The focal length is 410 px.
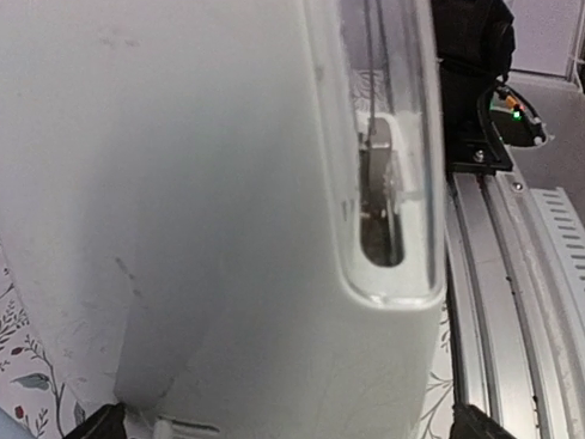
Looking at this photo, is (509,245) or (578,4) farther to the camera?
(578,4)

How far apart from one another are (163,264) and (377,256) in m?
0.034

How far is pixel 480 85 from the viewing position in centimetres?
35.5

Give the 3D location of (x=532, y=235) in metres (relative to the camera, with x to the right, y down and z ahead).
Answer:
(0.188, 0.012, 0.281)

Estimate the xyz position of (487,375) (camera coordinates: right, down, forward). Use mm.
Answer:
(110, 87, 200)

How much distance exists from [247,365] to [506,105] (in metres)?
0.482

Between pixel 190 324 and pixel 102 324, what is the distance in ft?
0.067

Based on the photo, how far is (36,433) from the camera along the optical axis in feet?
0.593

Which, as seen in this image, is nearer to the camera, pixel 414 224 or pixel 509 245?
pixel 414 224

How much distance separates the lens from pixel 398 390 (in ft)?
0.225

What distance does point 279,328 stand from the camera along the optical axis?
6.4 centimetres

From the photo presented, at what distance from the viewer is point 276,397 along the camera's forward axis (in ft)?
0.242

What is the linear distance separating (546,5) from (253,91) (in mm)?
660

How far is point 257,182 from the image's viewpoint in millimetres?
52

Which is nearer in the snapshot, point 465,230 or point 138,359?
point 138,359

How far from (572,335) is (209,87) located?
264mm

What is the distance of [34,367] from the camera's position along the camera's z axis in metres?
0.215

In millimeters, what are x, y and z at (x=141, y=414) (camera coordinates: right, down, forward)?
(-37, 49, 89)

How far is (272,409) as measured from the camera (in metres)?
0.076

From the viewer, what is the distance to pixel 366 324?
6.1 centimetres

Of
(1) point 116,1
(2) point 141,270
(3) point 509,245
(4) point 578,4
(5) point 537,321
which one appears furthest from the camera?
(4) point 578,4

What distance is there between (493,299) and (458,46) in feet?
0.748

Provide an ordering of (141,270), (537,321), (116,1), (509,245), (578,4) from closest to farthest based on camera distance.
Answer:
(116,1) → (141,270) → (537,321) → (509,245) → (578,4)
